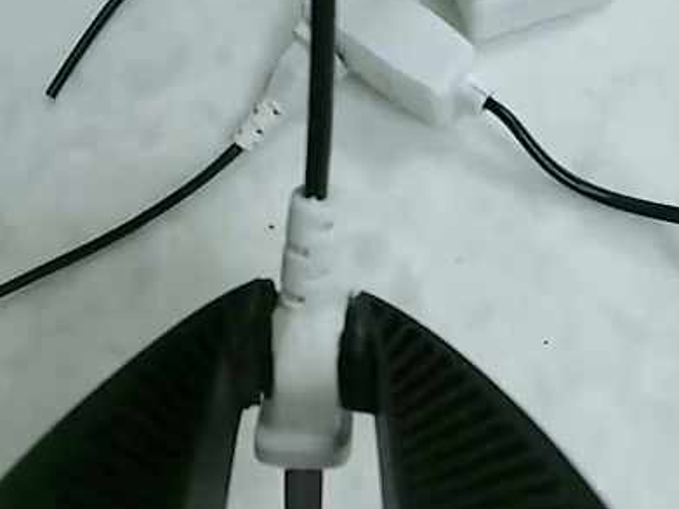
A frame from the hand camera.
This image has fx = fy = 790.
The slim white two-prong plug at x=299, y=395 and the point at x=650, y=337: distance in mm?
107 millimeters.
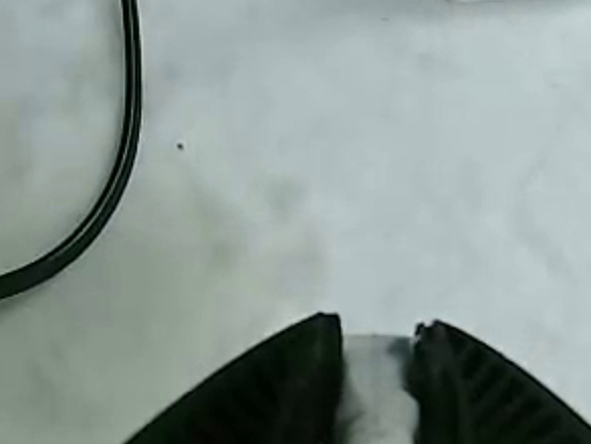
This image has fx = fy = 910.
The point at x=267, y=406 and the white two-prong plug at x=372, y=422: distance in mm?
16 millimeters.
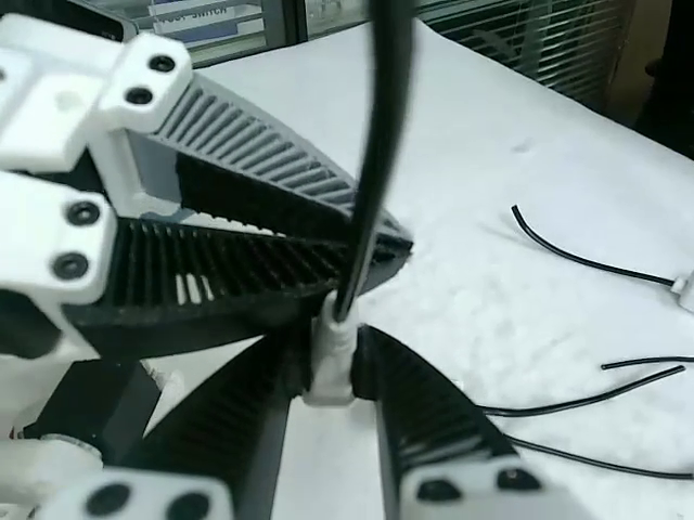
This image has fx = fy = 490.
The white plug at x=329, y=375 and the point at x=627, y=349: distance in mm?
277 millimeters.
